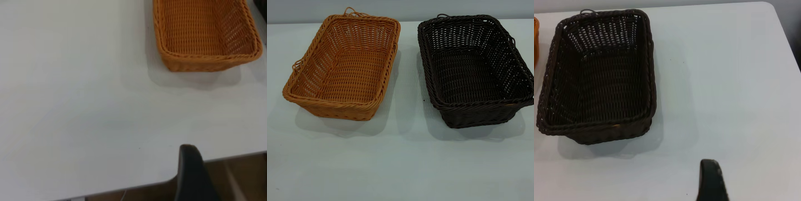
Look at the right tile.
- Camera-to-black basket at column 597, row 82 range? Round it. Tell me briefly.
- It's 61cm away.
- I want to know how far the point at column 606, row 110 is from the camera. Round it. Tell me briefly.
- I'd estimate 56cm.
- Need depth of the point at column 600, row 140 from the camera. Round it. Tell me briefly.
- Somewhere near 51cm.
